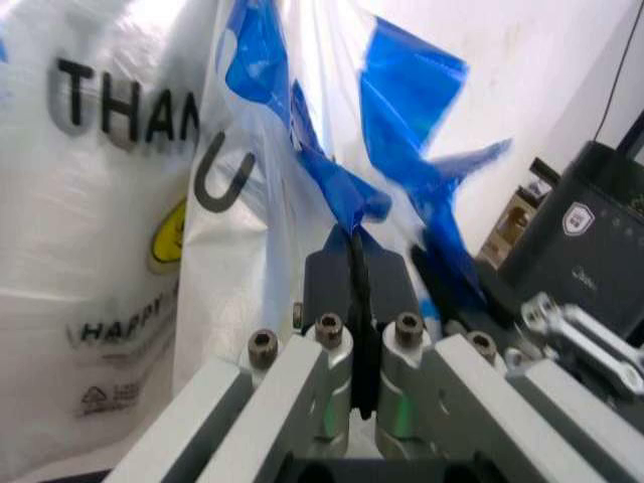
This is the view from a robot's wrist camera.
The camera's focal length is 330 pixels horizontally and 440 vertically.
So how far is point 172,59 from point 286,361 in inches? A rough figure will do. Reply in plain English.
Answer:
Approximately 8 inches.
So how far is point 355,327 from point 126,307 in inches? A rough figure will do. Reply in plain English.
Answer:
Approximately 10 inches.
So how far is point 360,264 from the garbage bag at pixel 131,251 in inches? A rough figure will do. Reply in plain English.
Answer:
Approximately 8 inches.
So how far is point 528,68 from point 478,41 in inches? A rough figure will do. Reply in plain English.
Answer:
Approximately 4 inches.
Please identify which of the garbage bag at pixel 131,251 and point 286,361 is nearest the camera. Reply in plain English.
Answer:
Point 286,361, by the look of it.
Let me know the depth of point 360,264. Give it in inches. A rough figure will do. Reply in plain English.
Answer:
5 inches from the camera.
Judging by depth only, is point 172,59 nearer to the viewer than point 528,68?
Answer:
Yes
